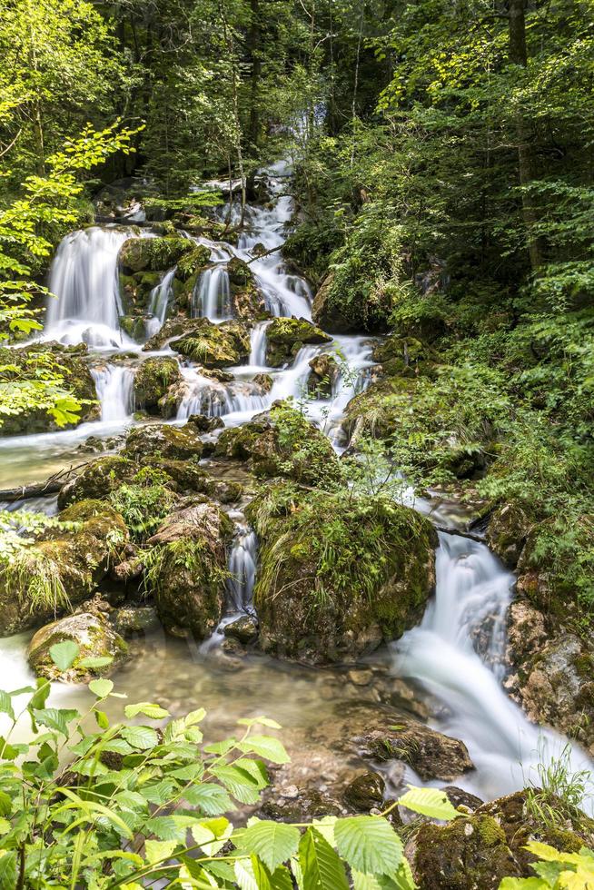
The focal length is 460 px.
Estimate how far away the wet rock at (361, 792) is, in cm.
296.5
